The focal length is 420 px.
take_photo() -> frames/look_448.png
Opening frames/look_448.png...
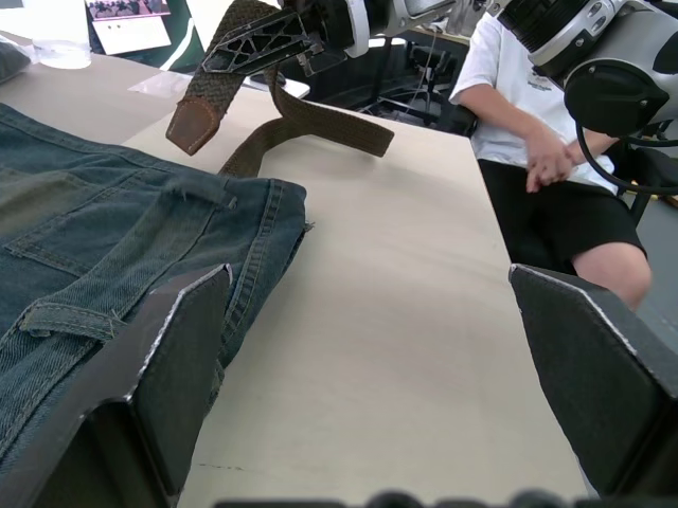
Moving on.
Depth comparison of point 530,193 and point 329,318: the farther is point 530,193.
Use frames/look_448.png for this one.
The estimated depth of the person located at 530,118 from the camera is 36.7 inches.
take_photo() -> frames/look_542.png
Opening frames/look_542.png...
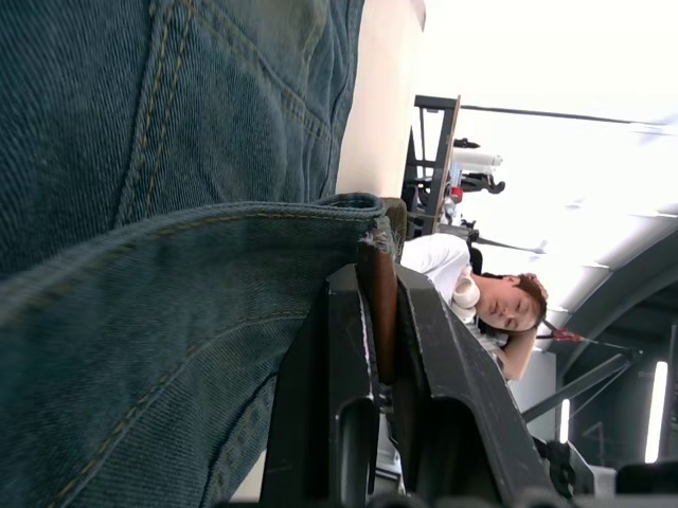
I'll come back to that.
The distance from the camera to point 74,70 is 3.1 inches.
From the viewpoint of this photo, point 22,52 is 2.8 inches away.
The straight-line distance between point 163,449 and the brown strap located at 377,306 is 2.6 inches.
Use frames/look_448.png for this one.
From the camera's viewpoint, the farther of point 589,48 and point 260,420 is point 589,48.
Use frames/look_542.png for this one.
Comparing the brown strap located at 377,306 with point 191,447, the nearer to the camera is the brown strap located at 377,306.
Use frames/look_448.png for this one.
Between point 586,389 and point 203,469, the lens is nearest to point 586,389.
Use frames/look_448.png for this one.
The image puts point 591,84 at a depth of 10.9 inches.
